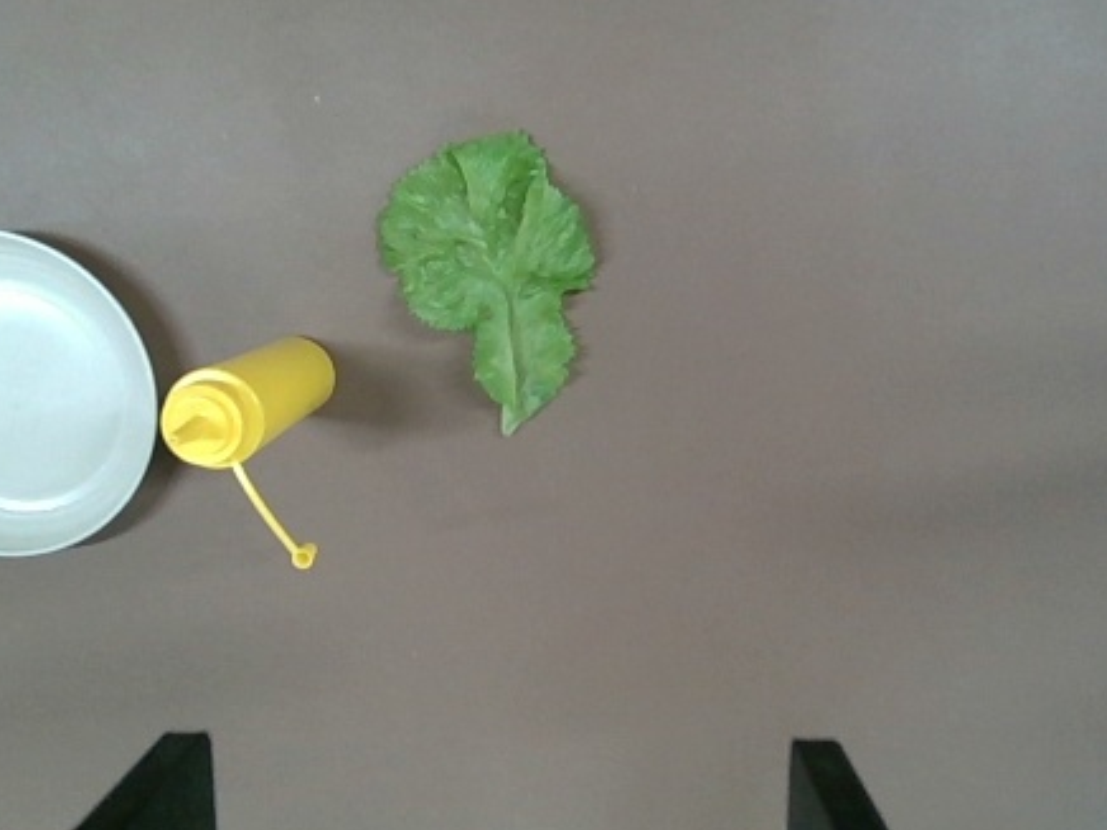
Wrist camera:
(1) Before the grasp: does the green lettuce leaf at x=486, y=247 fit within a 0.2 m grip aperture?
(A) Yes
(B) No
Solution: A
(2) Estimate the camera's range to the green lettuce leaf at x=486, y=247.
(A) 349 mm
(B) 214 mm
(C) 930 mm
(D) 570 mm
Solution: D
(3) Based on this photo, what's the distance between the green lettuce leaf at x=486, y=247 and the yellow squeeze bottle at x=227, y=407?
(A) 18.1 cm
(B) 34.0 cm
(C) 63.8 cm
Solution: A
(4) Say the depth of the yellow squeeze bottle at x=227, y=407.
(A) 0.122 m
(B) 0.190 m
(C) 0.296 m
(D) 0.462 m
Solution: D
